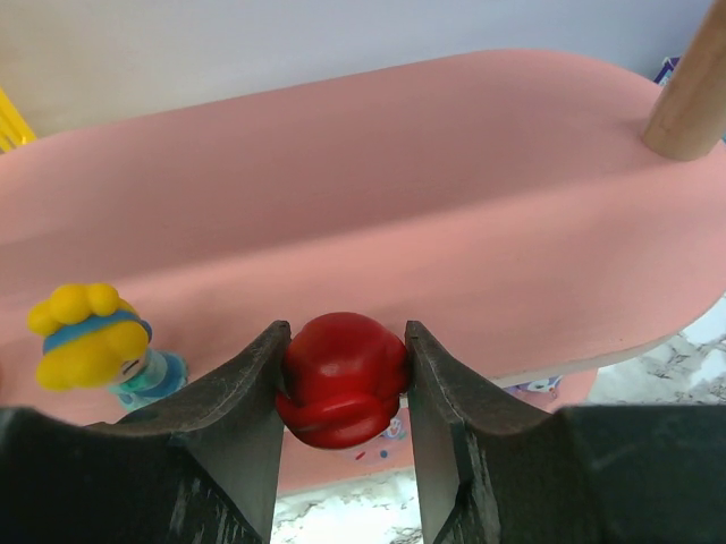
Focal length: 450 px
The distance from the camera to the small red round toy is 11 cm.
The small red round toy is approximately 3 cm in width.
